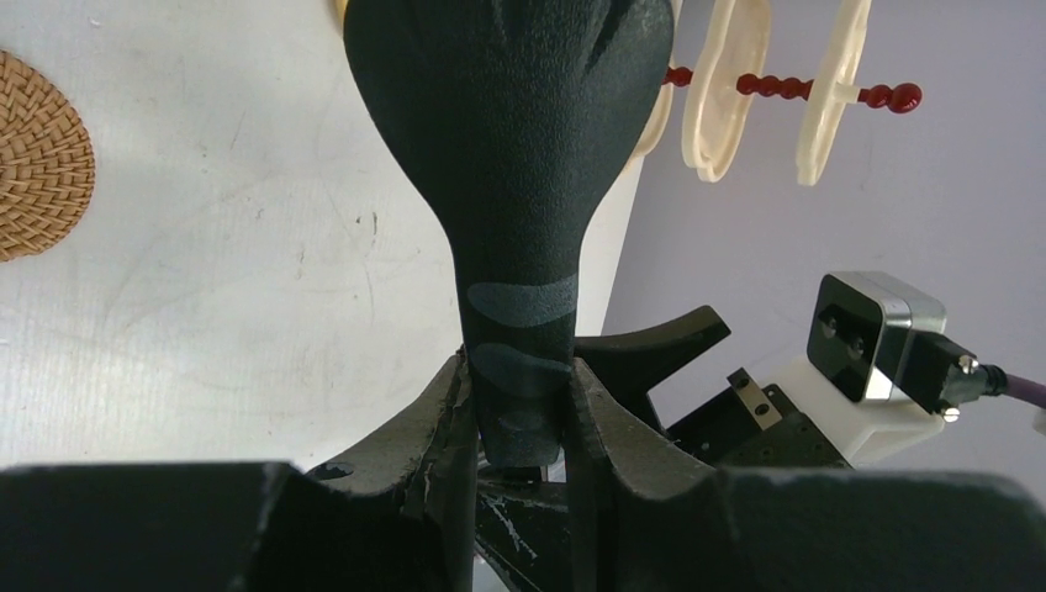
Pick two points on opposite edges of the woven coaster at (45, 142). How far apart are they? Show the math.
True size ≈ 7.7 cm
Edge pixels: (47, 80), (47, 248)
Apparent size = 248 − 80 = 168 px
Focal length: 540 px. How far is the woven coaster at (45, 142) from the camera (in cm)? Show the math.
Depth = focal length × true size / apparent size = 540 × 7.7 / 168 = 24.8 cm
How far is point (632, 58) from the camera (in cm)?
8.6
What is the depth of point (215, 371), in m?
0.34
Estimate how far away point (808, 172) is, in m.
0.56
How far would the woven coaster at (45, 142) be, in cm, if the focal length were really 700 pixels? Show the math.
Depth = focal length × true size / apparent size = 700 × 7.7 / 168 = 32.1 cm
